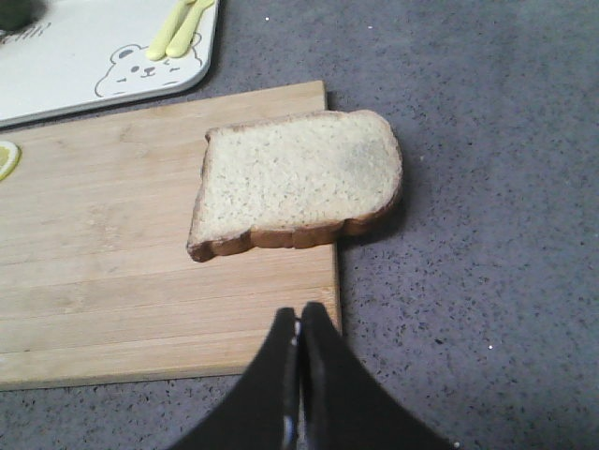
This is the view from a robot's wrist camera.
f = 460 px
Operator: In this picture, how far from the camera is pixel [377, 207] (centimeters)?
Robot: 27.4
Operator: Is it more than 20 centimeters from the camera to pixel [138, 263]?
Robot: yes
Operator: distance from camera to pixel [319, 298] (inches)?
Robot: 10.4
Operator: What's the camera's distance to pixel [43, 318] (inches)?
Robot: 11.7
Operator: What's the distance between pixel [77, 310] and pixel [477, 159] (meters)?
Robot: 0.284
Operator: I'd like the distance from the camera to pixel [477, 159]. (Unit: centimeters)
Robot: 32.0
